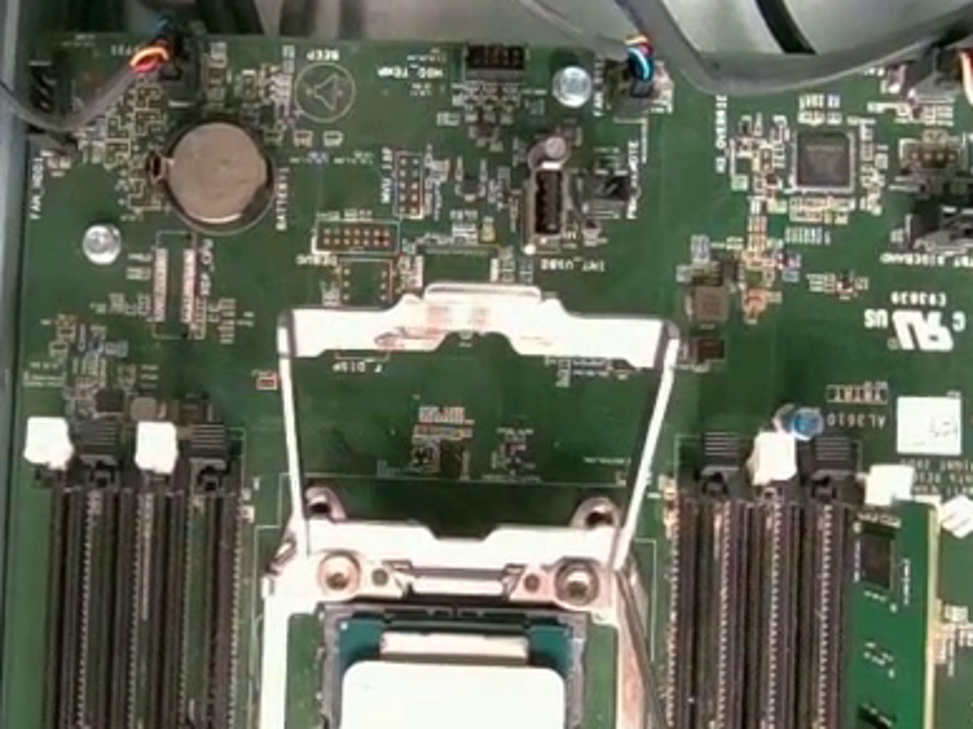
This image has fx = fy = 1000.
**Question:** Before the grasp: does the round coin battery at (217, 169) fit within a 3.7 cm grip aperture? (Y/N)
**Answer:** Y.

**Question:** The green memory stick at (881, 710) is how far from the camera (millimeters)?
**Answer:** 180 mm.

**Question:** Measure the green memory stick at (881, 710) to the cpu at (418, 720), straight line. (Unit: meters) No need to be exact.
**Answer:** 0.08 m.

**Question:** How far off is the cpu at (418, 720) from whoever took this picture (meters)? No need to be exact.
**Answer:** 0.19 m.

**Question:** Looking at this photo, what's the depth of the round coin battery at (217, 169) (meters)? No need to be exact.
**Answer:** 0.20 m.

